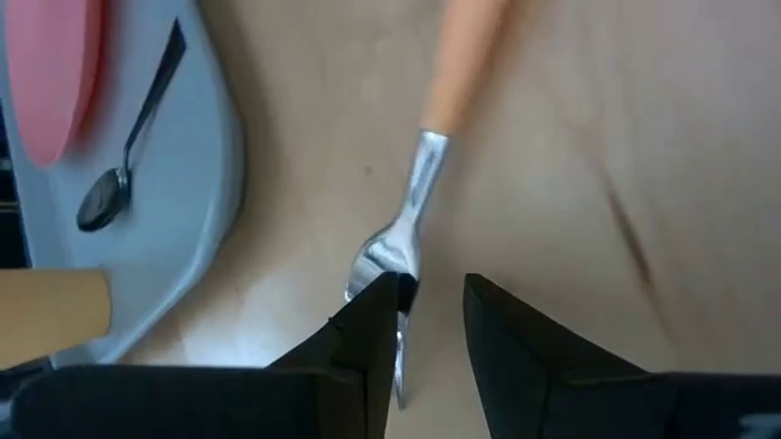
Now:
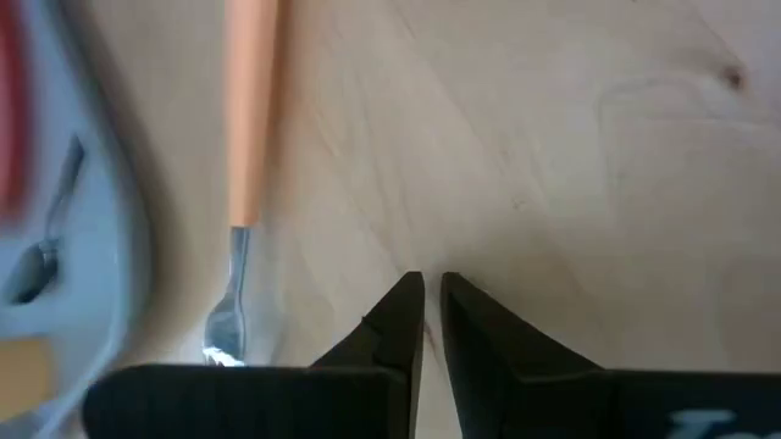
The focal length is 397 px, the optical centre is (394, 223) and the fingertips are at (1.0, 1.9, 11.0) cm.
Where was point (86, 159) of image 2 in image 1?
[186, 55]
